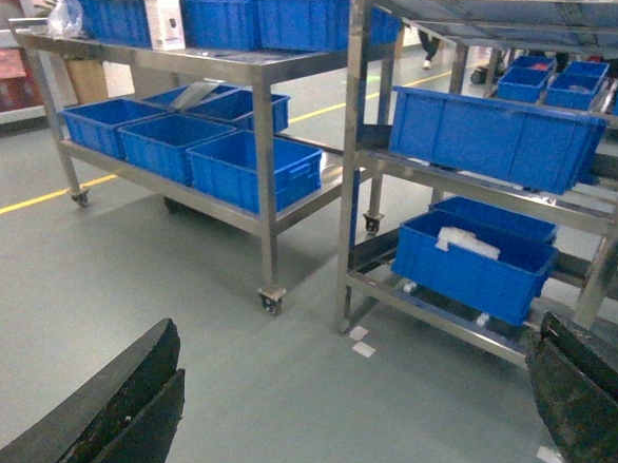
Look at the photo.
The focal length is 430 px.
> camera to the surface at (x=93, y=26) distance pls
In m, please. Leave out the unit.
1.85
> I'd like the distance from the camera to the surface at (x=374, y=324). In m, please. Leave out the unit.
1.56
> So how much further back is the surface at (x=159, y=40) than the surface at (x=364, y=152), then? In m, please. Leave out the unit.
0.41
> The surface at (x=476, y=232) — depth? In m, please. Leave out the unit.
1.49
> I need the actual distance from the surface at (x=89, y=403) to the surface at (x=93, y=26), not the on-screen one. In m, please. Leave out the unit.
2.18
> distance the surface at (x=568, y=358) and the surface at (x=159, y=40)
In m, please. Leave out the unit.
1.77
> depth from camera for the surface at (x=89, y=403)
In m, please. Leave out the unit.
0.07
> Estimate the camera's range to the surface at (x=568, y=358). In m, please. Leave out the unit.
0.08
